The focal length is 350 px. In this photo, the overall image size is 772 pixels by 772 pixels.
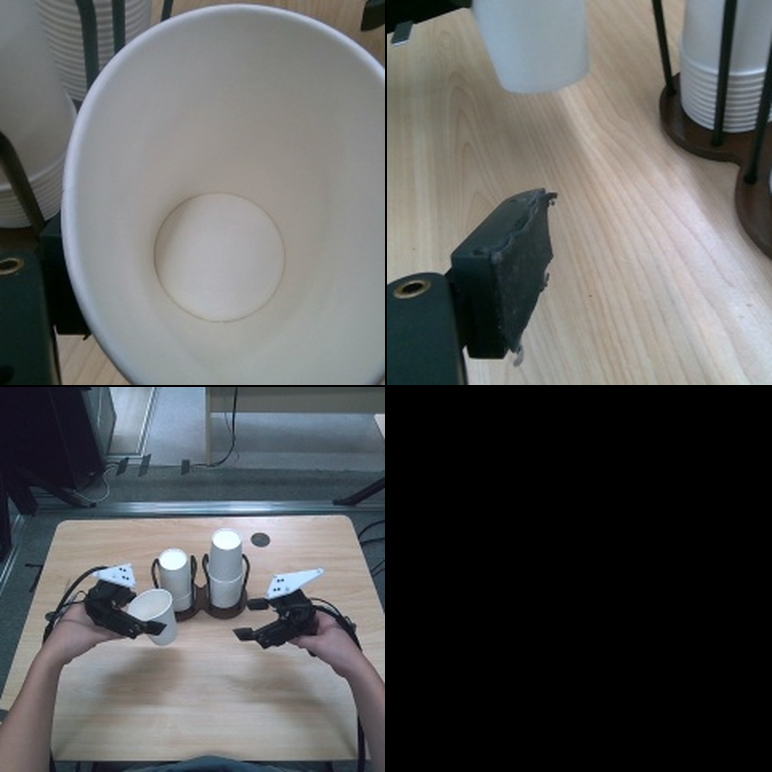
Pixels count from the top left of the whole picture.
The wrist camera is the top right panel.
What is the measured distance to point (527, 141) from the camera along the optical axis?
0.299 m

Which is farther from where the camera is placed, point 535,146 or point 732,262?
point 535,146

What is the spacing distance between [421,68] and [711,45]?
0.336 meters

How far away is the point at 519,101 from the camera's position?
33.5 cm

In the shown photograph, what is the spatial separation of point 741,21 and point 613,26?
222 millimetres

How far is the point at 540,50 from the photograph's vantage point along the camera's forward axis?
0.619 ft

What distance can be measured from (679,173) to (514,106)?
0.172 metres

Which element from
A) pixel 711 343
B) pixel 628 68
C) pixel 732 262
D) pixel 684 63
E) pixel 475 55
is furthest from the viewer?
pixel 475 55

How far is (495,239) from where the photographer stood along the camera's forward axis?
2.95 inches

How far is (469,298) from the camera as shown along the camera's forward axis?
7.1 centimetres

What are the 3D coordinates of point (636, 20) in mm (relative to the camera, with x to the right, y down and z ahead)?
(62, -186, 369)

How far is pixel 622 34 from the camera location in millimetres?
359

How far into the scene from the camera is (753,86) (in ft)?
0.651

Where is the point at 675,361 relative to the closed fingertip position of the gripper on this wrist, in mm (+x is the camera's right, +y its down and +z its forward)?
(22, 80, 63)

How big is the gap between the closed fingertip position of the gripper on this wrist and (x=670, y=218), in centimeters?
11.6

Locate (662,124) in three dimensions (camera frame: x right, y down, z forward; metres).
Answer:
(0.064, -0.053, 0.263)

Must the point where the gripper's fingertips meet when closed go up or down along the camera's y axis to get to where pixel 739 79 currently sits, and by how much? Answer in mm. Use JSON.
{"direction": "up", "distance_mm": 74}

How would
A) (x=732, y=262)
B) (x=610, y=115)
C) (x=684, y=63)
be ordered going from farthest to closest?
(x=610, y=115), (x=684, y=63), (x=732, y=262)

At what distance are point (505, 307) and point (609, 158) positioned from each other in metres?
0.202

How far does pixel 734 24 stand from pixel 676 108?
0.334 feet

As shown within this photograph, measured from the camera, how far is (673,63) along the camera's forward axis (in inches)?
12.32

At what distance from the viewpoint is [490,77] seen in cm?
37.0

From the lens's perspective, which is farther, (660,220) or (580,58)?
(660,220)

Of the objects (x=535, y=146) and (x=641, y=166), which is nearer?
(x=641, y=166)

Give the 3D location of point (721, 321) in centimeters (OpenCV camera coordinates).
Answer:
(7.6, 6.9, 17.7)

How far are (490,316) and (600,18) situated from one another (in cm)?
38.6

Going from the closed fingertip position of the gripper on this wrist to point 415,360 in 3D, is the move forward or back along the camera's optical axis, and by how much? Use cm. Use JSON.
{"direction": "back", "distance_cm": 5.5}
